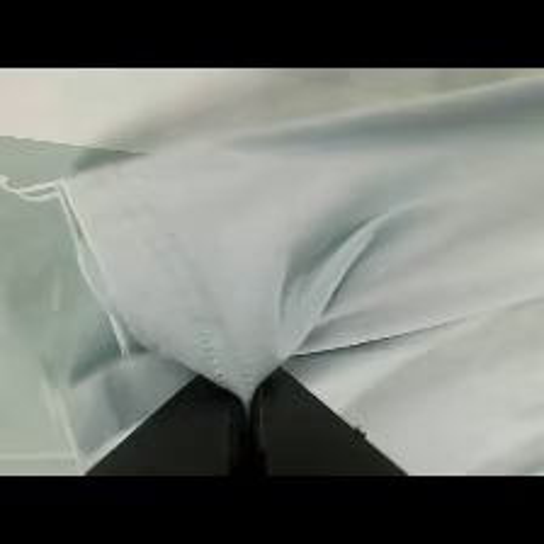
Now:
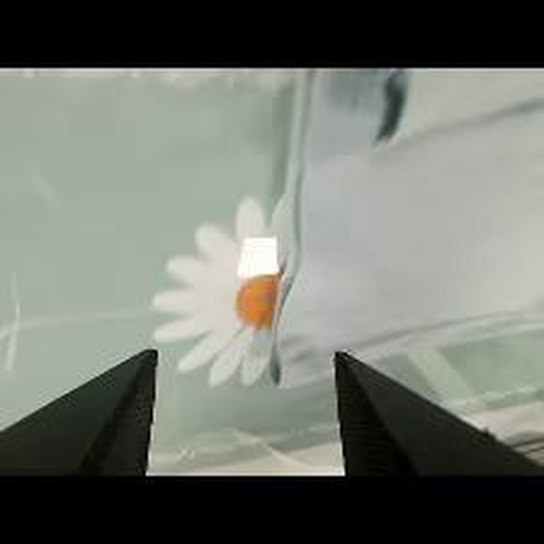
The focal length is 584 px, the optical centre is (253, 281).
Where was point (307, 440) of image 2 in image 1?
out of view
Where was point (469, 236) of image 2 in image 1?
[428, 385]
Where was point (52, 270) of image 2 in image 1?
out of view
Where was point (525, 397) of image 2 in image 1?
out of view
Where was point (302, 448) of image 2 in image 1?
out of view
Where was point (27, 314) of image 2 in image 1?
out of view
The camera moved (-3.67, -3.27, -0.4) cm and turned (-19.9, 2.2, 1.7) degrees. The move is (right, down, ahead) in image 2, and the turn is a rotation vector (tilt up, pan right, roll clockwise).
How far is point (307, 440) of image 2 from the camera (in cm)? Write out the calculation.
Match in image 1: out of view, so can't triangulate
Estimated depth ≈ 37.8 cm
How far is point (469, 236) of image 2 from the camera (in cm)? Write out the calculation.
Match in image 1: (428, 385)
Lens distortion: small
With the camera's turn undone = (428, 385) rotated by (19.9, -2.2, -1.7) degrees = (404, 175)
Disparity in x = 404 − 469 = -65 px
Pixels from centre = 404 − 253 = 151 px
Depth = (focal length × move right − pixels from centre × move ahead) ÷ disparity = (584 × (-3.67) − 151 × (-0.4)) ÷ (-65) = (-2143.28 − (-60.4)) ÷ (-65) = -2082.88 ÷ (-65) = 32.0 cm
